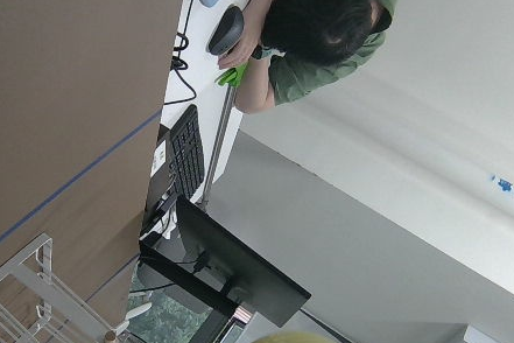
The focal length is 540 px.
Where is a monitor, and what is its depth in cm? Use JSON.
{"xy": [266, 291], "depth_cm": 113.7}
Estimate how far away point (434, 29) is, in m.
2.399
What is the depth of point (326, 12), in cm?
113.4
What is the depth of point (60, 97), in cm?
58.2
